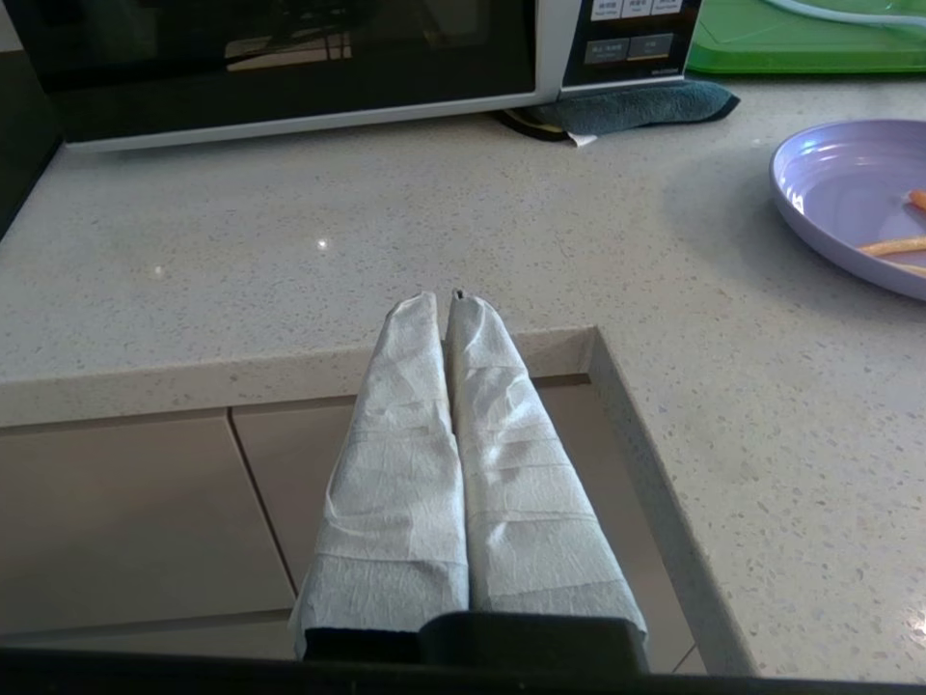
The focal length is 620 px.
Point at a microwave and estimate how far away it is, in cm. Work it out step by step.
Position in the image: (279, 67)
Opposite edges: (36, 76), (683, 76)
Size in the image = 683 - 36 = 647 px
Real size: about 47.5 cm
Depth = focal length * real size / size in the image = 620 * 47.5 / 647 = 45.5 cm
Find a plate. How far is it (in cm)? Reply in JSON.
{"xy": [888, 207], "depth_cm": 38.7}
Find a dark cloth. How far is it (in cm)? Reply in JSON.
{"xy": [626, 104], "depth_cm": 47.9}
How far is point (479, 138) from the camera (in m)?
0.49
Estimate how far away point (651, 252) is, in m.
0.38
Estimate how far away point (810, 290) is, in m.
0.34
